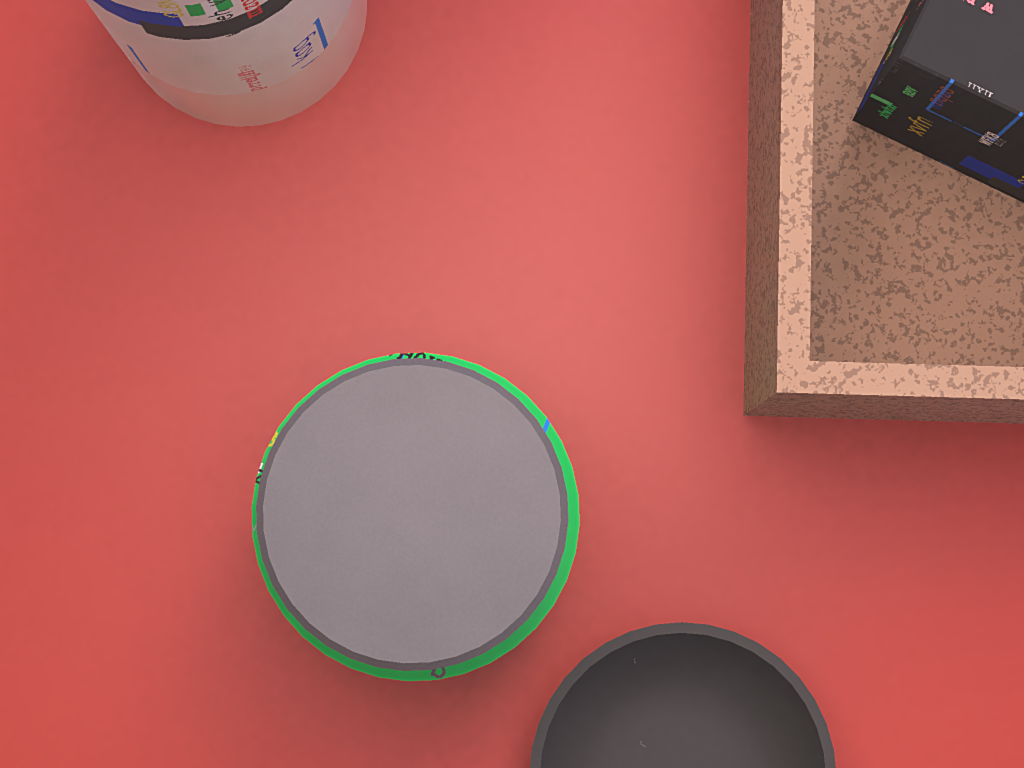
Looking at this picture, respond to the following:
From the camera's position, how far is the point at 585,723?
58.1 cm

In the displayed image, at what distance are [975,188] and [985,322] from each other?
41 mm

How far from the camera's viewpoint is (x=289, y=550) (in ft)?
1.64

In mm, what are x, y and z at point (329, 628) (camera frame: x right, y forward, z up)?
(-46, 499, -61)

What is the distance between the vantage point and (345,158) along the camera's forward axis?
60.6 cm

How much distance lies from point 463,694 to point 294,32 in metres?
0.20

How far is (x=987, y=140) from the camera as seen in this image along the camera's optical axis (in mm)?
562

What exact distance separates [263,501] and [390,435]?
0.04m

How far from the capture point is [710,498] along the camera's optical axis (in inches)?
23.48

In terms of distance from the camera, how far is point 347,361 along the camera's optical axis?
23.63 inches

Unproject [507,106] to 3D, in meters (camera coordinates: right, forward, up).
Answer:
(-0.001, 0.608, 0.084)

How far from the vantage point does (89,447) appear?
598 mm

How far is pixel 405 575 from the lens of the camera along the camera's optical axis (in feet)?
1.64

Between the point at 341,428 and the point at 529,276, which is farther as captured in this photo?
the point at 529,276

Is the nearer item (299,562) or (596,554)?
(299,562)

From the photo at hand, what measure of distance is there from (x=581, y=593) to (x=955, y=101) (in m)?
0.18

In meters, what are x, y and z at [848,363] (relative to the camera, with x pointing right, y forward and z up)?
(0.088, 0.525, 0.005)

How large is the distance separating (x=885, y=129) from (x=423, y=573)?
0.21 meters

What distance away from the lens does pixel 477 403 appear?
504mm

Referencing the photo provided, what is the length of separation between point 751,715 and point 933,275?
142 millimetres
